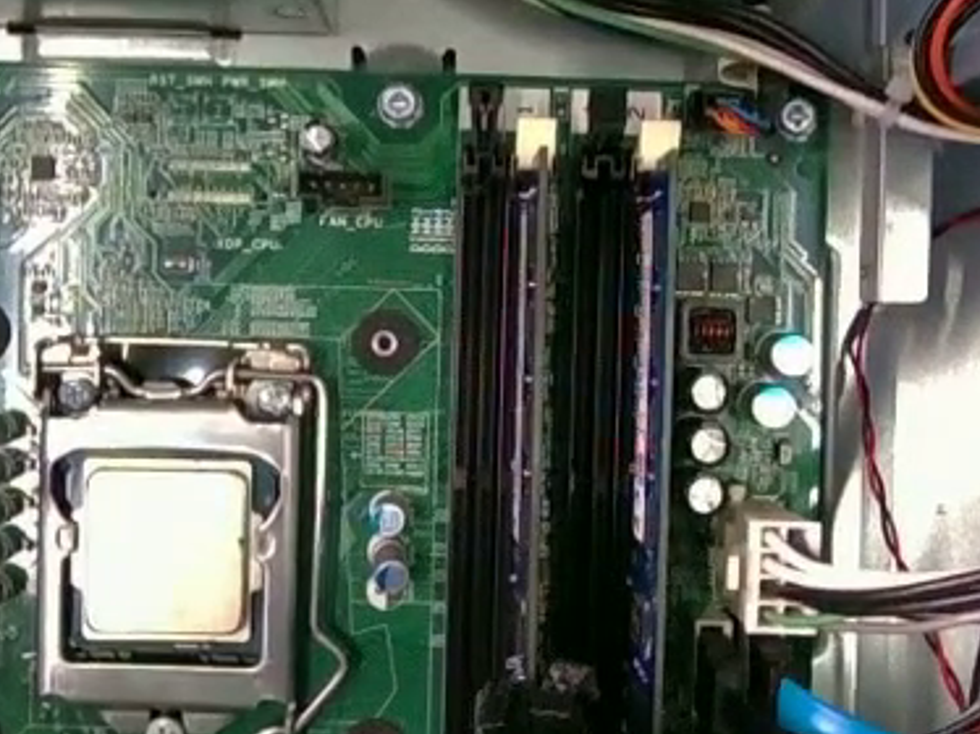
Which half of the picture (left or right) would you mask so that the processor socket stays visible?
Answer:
right
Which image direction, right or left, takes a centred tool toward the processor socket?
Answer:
left
